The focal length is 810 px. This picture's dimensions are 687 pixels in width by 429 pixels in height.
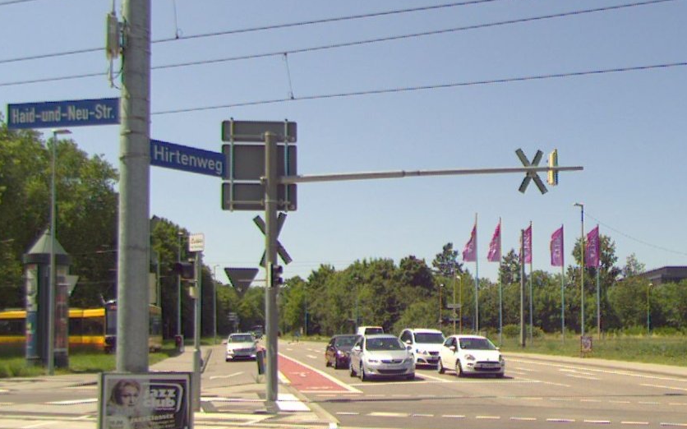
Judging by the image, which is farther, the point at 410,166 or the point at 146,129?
the point at 410,166

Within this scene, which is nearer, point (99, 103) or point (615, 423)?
point (99, 103)

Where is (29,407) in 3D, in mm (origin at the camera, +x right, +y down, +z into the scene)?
(-6377, 3839, 17395)

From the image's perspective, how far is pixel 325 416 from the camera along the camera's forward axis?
14.8m

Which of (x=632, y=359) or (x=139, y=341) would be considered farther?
(x=632, y=359)

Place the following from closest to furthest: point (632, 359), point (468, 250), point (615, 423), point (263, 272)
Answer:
point (615, 423), point (263, 272), point (632, 359), point (468, 250)

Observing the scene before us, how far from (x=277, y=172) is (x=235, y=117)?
1.78 metres

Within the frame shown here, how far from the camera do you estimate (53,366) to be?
31.7 meters

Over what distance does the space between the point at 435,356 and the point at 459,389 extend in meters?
11.4

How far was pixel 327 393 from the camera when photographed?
1943 cm

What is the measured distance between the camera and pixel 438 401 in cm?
1651

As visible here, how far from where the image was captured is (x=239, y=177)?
2047 cm

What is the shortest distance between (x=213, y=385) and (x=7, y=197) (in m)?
35.4

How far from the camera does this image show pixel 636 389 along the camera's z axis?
19305 mm

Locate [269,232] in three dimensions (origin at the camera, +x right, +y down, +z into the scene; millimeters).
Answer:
(-1684, 436, 19847)

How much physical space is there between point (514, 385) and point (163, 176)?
15.2 meters

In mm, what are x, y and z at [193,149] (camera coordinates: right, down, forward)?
(-1188, -494, 6928)

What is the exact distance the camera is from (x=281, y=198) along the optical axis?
20288 millimetres

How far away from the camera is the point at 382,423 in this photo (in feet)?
44.3

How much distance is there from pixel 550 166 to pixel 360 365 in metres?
9.39

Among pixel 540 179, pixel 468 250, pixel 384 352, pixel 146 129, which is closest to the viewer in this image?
pixel 146 129

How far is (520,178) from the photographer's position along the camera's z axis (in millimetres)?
21089

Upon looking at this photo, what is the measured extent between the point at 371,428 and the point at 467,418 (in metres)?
1.93
